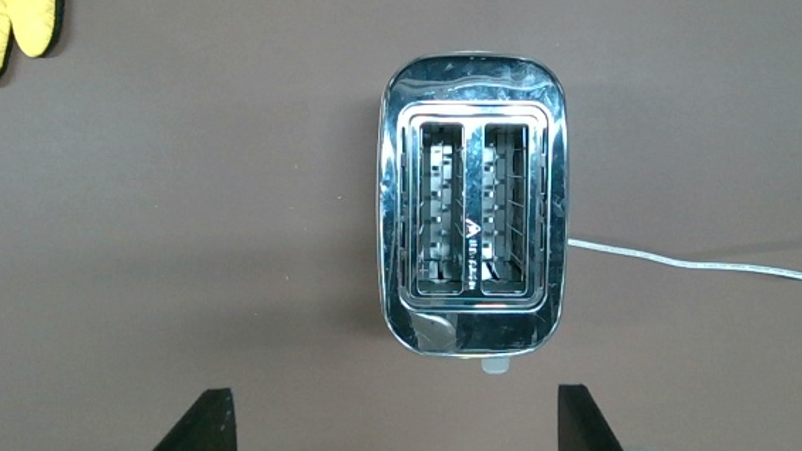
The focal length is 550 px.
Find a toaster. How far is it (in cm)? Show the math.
Pixel: (473, 206)
Edge pixels: (472, 54), (472, 356)
Span in pixels = 356 - 54 = 302 px
Real span: about 24.7 cm
Distance = focal length * real span / span in pixels = 550 * 24.7 / 302 = 45.0 cm
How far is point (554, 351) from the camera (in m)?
0.636
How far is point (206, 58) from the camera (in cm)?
61.5
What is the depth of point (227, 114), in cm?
61.9
